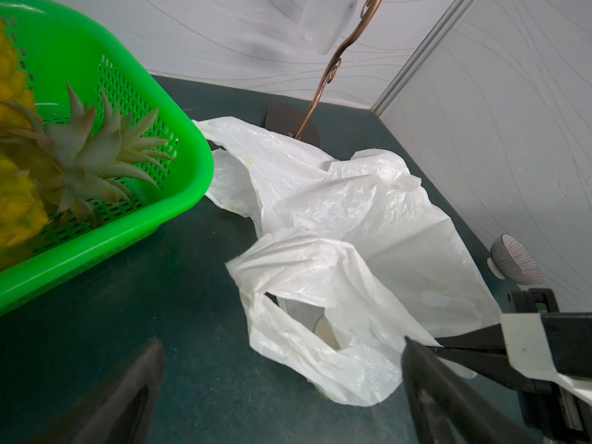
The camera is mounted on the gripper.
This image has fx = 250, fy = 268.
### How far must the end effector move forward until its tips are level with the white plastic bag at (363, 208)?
about 22 cm

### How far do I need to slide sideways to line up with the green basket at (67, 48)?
22 cm to the left

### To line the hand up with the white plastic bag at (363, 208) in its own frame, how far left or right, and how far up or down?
10 cm to the right, 5 cm down

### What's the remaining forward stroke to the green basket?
about 24 cm

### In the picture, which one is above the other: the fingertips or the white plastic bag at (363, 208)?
the white plastic bag at (363, 208)

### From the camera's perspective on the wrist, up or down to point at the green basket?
up

